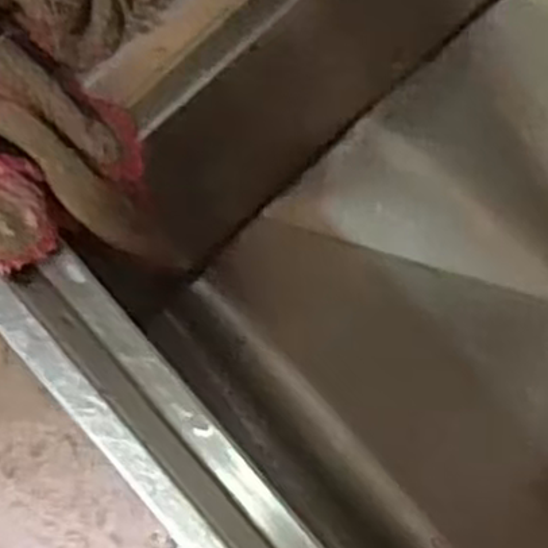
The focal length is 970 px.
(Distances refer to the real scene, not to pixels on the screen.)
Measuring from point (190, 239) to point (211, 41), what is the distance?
0.202 meters

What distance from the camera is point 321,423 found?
0.543 meters

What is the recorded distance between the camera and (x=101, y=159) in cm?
38.3

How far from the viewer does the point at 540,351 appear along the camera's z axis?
1.826 feet

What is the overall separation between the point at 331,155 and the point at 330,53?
0.067 meters

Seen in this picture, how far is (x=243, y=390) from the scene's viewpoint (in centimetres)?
53.2

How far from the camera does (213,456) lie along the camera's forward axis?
367mm

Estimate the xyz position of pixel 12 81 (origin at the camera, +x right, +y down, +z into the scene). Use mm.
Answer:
(-94, -68, 372)

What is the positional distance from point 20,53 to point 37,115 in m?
0.023

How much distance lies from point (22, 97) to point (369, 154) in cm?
25.0

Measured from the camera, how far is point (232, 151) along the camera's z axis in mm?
586

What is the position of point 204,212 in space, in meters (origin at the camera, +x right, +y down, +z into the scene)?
(-0.040, -0.034, 0.585)

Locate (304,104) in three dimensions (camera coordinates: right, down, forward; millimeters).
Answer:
(19, -99, 602)

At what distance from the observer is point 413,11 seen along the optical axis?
612mm

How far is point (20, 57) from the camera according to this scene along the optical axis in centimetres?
37.4

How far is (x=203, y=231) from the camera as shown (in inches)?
23.03
